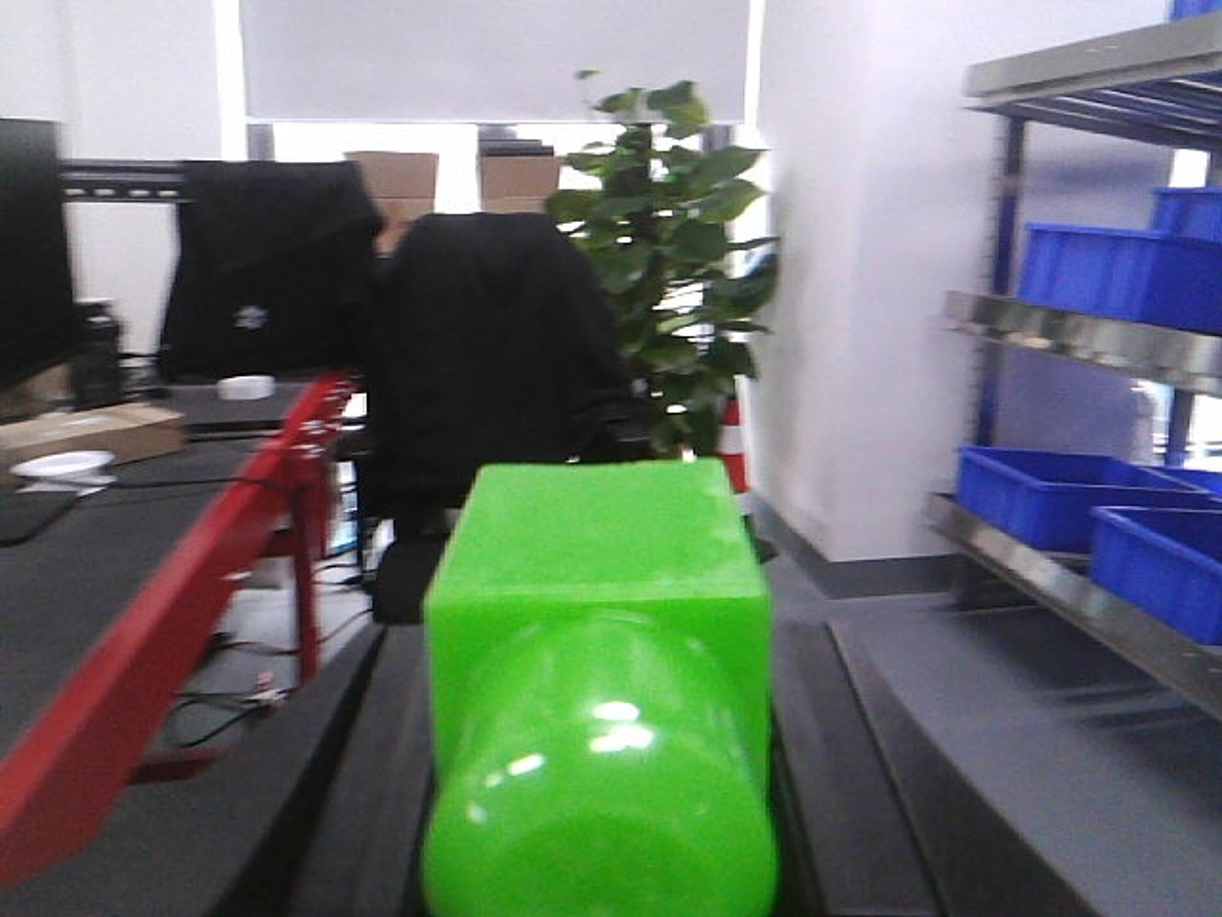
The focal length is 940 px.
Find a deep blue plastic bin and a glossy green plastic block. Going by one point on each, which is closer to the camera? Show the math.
Deep blue plastic bin: at (1156, 558), depth ≈ 179.0 cm
Glossy green plastic block: at (596, 606), depth ≈ 8.7 cm
Comparison: 8.7 < 179.0
Closer to the camera: glossy green plastic block
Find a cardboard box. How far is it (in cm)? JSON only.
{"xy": [134, 430], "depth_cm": 133.5}
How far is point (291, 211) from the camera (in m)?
1.777
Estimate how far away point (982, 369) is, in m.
2.400
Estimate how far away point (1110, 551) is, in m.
1.899
